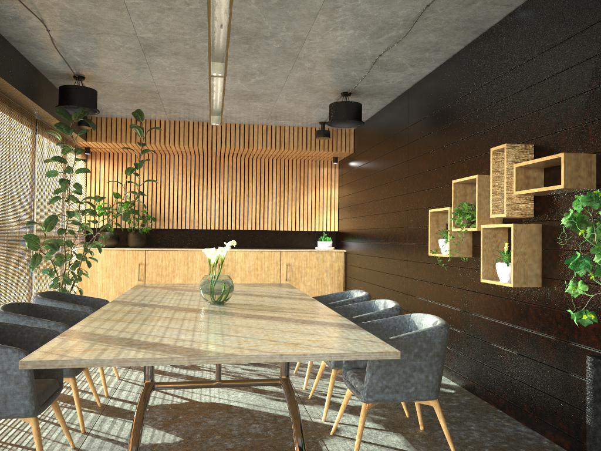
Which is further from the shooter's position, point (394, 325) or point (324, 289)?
point (324, 289)

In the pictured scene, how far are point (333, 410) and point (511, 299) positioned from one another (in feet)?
5.93

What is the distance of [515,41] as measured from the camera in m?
4.46

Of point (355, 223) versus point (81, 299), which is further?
point (355, 223)

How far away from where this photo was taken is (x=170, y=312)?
3.93m

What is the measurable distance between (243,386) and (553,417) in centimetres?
237

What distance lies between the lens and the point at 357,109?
698 cm

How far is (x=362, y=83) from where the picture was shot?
6678mm

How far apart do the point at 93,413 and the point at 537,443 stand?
3548mm

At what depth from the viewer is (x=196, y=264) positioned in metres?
9.51

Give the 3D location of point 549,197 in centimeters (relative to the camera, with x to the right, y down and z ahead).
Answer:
(190, -21, 397)

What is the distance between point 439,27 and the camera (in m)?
4.89

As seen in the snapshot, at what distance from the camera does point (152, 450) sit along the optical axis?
3.64m

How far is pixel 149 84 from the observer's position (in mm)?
6852

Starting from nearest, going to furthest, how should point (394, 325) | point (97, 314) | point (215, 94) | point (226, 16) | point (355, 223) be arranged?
point (226, 16)
point (97, 314)
point (394, 325)
point (215, 94)
point (355, 223)

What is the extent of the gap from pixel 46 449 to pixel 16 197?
3707mm

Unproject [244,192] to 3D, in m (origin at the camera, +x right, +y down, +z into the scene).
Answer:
(-1.13, -0.67, 10.50)

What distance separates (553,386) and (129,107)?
22.6 ft

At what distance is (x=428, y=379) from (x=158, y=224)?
24.6 feet

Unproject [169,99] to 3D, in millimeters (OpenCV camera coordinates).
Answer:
(-1908, -1840, 7606)

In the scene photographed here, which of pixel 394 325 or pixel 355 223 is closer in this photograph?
pixel 394 325

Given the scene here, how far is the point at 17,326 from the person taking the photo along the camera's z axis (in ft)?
11.8

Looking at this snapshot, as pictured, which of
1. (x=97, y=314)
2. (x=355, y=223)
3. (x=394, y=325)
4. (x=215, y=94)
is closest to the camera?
(x=97, y=314)
